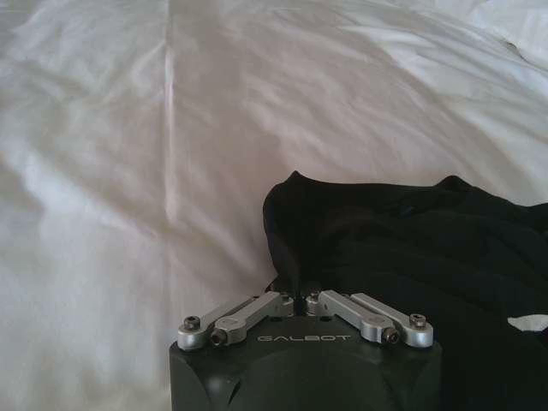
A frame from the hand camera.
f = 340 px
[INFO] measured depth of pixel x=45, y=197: 246 millimeters.
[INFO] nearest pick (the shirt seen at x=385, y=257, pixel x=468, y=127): The shirt seen at x=385, y=257.
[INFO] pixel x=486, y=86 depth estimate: 509 millimeters.
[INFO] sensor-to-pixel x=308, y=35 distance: 602 millimeters.
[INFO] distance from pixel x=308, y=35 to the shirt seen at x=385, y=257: 505 millimeters.
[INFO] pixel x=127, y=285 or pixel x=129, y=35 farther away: Pixel x=129, y=35.
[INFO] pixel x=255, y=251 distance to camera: 238 millimeters.
